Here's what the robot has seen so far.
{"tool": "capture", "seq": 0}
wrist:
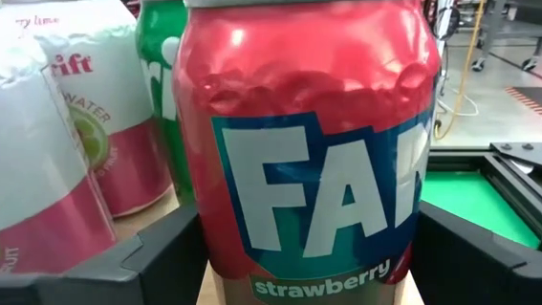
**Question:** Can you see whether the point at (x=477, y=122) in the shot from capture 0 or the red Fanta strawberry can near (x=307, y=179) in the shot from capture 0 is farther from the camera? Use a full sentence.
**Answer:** Between the point at (x=477, y=122) in the shot from capture 0 and the red Fanta strawberry can near (x=307, y=179) in the shot from capture 0, the more distant from the lens is the point at (x=477, y=122) in the shot from capture 0.

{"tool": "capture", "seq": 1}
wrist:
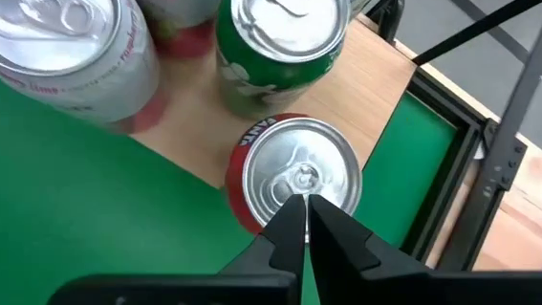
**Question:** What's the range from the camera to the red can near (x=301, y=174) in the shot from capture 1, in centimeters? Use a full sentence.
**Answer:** The depth of the red can near (x=301, y=174) in the shot from capture 1 is 13.0 cm.

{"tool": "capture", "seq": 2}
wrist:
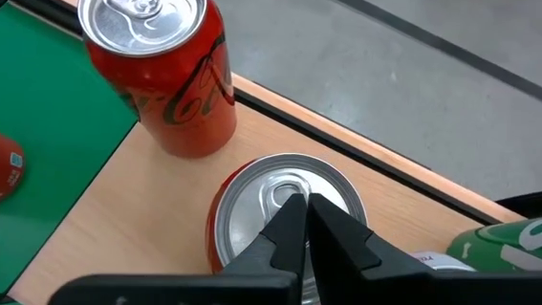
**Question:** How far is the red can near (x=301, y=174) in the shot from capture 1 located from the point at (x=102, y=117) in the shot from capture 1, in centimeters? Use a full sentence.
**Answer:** The actual distance between the red can near (x=301, y=174) in the shot from capture 1 and the point at (x=102, y=117) in the shot from capture 1 is close to 11.3 cm.

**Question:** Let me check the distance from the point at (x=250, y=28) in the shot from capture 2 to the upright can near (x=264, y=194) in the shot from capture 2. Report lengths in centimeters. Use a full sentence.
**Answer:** The upright can near (x=264, y=194) in the shot from capture 2 lies at a distance from the point at (x=250, y=28) in the shot from capture 2 of about 136.1 cm.

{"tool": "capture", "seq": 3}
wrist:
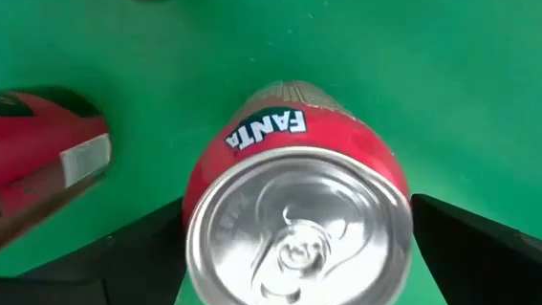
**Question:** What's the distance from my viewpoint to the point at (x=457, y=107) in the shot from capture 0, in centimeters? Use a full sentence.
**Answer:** Measured from the camera, the point at (x=457, y=107) in the shot from capture 0 is 240.1 cm away.

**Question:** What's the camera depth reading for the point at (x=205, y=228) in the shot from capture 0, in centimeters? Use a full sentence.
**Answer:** The range from the camera to the point at (x=205, y=228) in the shot from capture 0 is 8.4 cm.

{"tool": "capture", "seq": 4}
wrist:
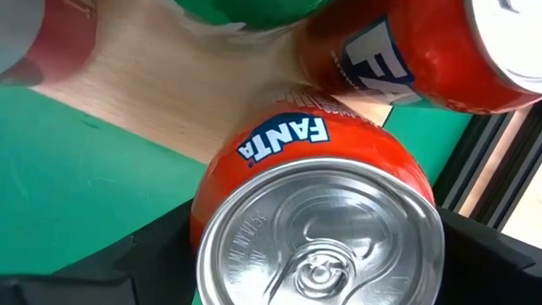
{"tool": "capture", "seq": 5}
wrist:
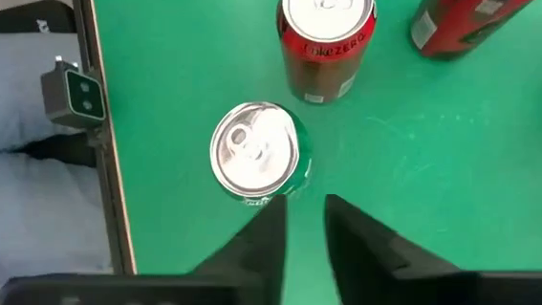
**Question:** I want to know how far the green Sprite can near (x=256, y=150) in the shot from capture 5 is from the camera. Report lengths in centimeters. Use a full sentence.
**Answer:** The distance from the camera to the green Sprite can near (x=256, y=150) in the shot from capture 5 is 17.7 cm.

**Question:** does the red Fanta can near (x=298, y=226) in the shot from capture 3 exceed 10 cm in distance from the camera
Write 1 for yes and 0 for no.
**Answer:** 0

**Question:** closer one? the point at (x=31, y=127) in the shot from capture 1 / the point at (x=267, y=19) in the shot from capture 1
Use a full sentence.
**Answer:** Out of the point at (x=31, y=127) in the shot from capture 1 and the point at (x=267, y=19) in the shot from capture 1, closest to the camera is the point at (x=267, y=19) in the shot from capture 1.

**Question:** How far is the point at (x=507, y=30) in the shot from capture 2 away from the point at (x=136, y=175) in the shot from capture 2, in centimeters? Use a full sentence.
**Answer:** Measured point to point, the point at (x=507, y=30) in the shot from capture 2 and the point at (x=136, y=175) in the shot from capture 2 are 179.1 cm apart.

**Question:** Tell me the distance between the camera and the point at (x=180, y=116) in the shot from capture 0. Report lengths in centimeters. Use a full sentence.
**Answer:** The camera sees the point at (x=180, y=116) in the shot from capture 0 at a depth of 7.3 cm.

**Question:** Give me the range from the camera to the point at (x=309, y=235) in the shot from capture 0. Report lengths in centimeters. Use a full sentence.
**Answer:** Judging by eye, the point at (x=309, y=235) in the shot from capture 0 is 6.7 cm from the camera.

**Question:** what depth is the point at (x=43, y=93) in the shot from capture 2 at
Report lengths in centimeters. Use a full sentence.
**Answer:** From the lens, the point at (x=43, y=93) in the shot from capture 2 is about 29.6 cm away.

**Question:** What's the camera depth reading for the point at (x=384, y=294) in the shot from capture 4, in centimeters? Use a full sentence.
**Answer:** The range from the camera to the point at (x=384, y=294) in the shot from capture 4 is 7.3 cm.

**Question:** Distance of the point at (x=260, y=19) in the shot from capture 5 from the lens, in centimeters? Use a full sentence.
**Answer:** In camera coordinates, the point at (x=260, y=19) in the shot from capture 5 has a depth of 32.1 cm.

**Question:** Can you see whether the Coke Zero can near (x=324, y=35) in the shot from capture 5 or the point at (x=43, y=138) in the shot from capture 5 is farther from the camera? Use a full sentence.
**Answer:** In terms of distance to the camera, between the Coke Zero can near (x=324, y=35) in the shot from capture 5 and the point at (x=43, y=138) in the shot from capture 5 the larger belongs to the point at (x=43, y=138) in the shot from capture 5.

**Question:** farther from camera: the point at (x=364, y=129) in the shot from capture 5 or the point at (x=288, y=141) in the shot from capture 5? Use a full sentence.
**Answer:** When the point at (x=364, y=129) in the shot from capture 5 and the point at (x=288, y=141) in the shot from capture 5 are compared by camera distance, the farther is the point at (x=364, y=129) in the shot from capture 5.

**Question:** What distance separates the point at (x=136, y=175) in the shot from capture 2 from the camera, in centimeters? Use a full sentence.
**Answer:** The point at (x=136, y=175) in the shot from capture 2 lies at roughly 23.1 cm from the camera.

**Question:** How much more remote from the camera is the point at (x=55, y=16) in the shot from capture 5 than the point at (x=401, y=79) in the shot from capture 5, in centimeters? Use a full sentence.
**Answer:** The range offset of the point at (x=55, y=16) in the shot from capture 5 beyond the point at (x=401, y=79) in the shot from capture 5 is 41.3 cm.

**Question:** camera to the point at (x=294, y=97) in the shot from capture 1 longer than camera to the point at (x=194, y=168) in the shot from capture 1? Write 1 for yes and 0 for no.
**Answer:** 0

